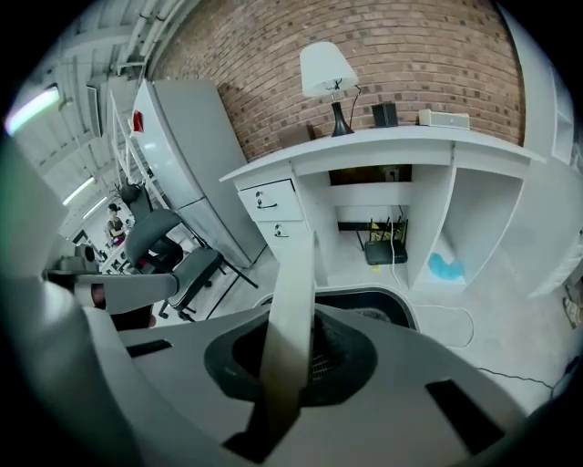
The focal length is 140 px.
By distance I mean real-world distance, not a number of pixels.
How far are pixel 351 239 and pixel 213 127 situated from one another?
133.1 cm

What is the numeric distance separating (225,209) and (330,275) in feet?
2.789

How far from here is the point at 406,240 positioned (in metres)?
0.748

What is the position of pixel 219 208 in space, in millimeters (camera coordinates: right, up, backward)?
(-504, 180, -855)

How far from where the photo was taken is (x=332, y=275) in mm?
862

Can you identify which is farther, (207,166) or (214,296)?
(214,296)

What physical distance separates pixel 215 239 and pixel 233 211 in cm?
27.9

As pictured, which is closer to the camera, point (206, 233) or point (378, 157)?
point (378, 157)

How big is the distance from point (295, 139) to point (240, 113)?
569 millimetres

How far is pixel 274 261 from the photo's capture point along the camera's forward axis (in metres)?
1.144

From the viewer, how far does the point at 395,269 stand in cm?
72.6

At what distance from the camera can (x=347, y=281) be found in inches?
31.33

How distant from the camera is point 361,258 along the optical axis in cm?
88.4

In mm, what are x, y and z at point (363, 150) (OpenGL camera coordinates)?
(199, 243, -332)

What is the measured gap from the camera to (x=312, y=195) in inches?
24.79

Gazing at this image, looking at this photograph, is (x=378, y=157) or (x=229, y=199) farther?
(x=229, y=199)

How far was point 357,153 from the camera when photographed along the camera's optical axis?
346mm

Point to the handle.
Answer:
(290, 310)
